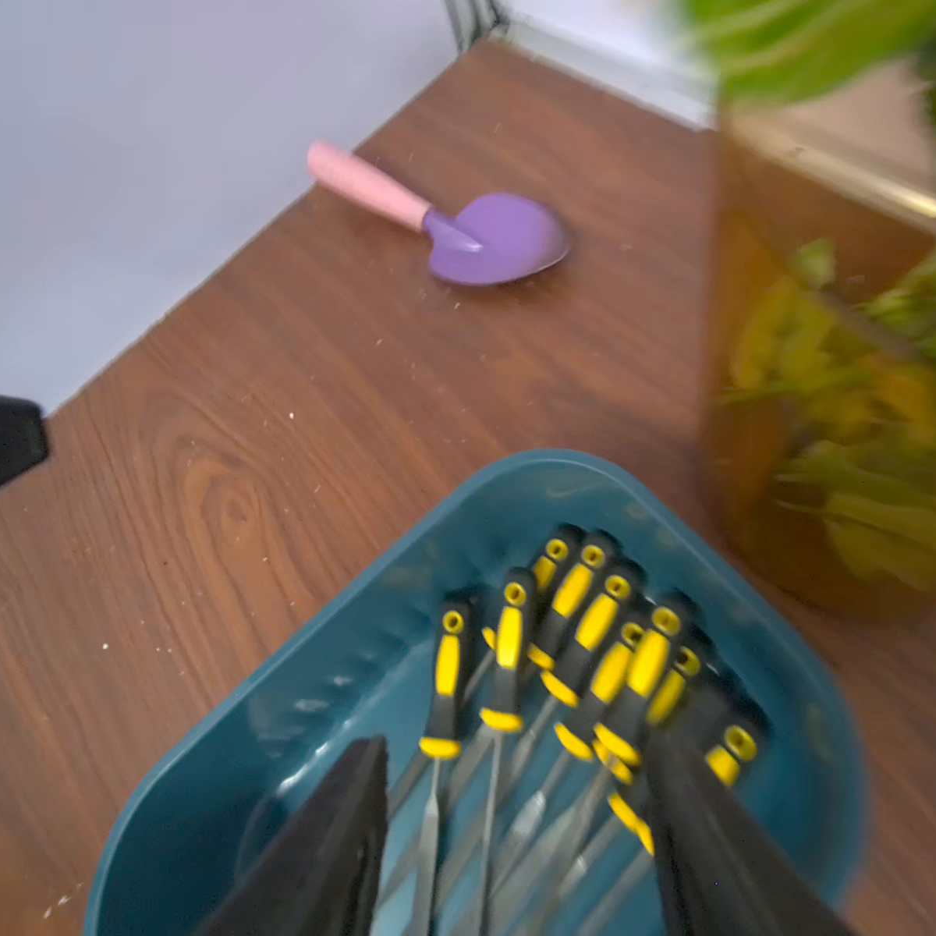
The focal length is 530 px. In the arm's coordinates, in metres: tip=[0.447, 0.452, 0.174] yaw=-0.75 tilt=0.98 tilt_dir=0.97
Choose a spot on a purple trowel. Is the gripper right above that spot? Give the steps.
Purple trowel: at (499, 242)
Where the gripper would land: (564, 776)
Error right in the picture: about -0.025 m
Error up in the picture: about 0.300 m
Picture right, in the arm's axes = (cos(yaw), sin(yaw)) = (cos(-0.75), sin(-0.75)) = (0.732, -0.682)
Picture up, in the arm's axes = (-sin(yaw), cos(yaw)) = (0.682, 0.732)
Move = error right * picture right + error up * picture up = -0.025 * (0.732, -0.682) + 0.300 * (0.682, 0.732) = (0.186, 0.237) m
Goal = tip + move = (0.447, 0.452) + (0.186, 0.237) = (0.633, 0.689) m
Distance to move = sqrt(0.186^2 + 0.237^2) = 0.301 m
Lined up (within 0.02 m)? 0.301 >= 0.02, so no
